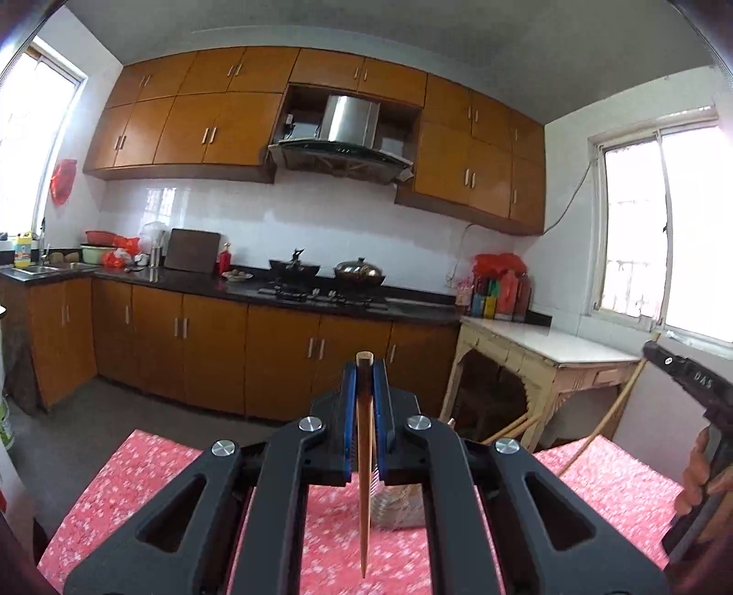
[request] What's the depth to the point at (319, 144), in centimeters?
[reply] about 139.9 cm
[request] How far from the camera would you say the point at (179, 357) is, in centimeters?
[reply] about 130.2 cm
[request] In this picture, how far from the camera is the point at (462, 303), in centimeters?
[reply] about 206.8 cm
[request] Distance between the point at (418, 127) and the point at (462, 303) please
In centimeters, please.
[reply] about 131.1 cm
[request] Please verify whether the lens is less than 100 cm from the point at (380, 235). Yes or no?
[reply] no
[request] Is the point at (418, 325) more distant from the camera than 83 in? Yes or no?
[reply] no
